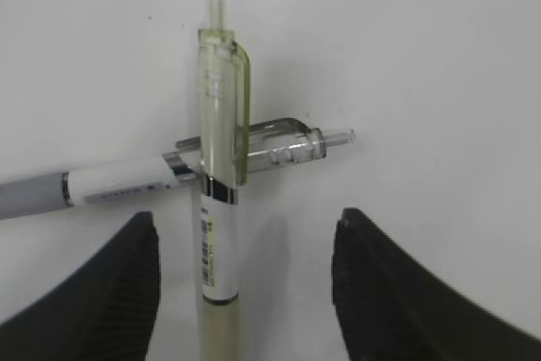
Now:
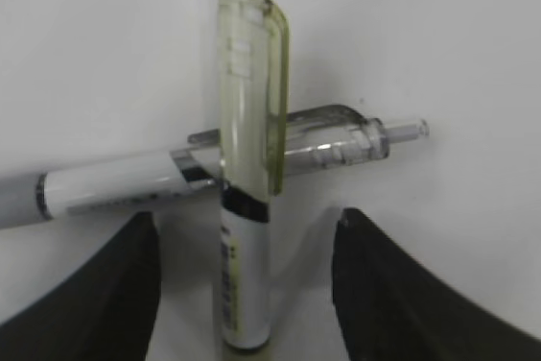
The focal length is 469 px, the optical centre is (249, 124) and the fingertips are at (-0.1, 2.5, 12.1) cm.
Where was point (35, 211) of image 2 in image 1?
[61, 200]
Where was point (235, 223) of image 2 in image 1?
[212, 205]
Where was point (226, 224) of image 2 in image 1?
[205, 205]
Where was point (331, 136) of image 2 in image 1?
[283, 141]
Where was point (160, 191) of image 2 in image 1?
[155, 183]
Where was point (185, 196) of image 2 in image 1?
[174, 187]
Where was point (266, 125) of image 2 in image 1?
[234, 133]
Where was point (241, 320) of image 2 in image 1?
[216, 278]
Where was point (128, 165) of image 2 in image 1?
[130, 164]
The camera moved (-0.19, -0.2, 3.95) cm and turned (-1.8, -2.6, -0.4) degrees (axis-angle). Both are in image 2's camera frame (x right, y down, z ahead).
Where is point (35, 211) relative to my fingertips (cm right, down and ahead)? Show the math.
Match in image 1: (61, 200)
Lens distortion: small
Without the rotation = (61, 200) rotated by (1.8, 2.6, 0.4) degrees = (86, 183)
Parallax in x = 86 - 35 = 51 px
Pixels from centre = 86 - 249 = -163 px
Depth = (focal length · move right - pixels from centre · move ahead) / parallax = (469 · (-0.19) - (-163) · 3.95) / 51 = (-89.11 - (-643.85)) / 51 = 554.74 / 51 = 10.9 cm
Right of the camera = (x - centre x) · depth / focal length = (35 - 249) · 10.9 / 469 = -5.0 cm
Down from the camera = (y - centre y) · depth / focal length = (211 - 124) · 10.9 / 469 = 2.0 cm
From the fingertips = (right, down, depth) - fingertips = (-5.0, 2.0, 10.9) - (-0.1, 2.5, 12.1) = (-4.9, -0.5, -1.2) cm
Between the fingers? maybe
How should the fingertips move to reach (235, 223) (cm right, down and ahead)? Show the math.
Match in image 1: (212, 205)
Lens distortion: small
Without the rotation = (212, 205) rotated by (1.8, 2.6, 0.4) degrees = (233, 190)
Parallax in y = 190 - 223 = -33 px
Pixels from centre = 190 - 124 = 66 px
Depth = (focal length · move down - pixels from centre · move ahead) / parallax = (469 · (-0.2) - 66 · 3.95) / (-33) = (-93.8 - 260.7) / (-33) = -354.5 / (-33) = 10.7 cm
Right of the camera = (x - centre x) · depth / focal length = (235 - 249) · 10.7 / 469 = -0.3 cm
Down from the camera = (y - centre y) · depth / focal length = (223 - 124) · 10.7 / 469 = 2.3 cm
From the fingertips = (right, down, depth) - fingertips = (-0.3, 2.3, 10.7) - (-0.1, 2.5, 12.1) = (-0.2, -0.2, -1.4) cm
Between the fingers? yes
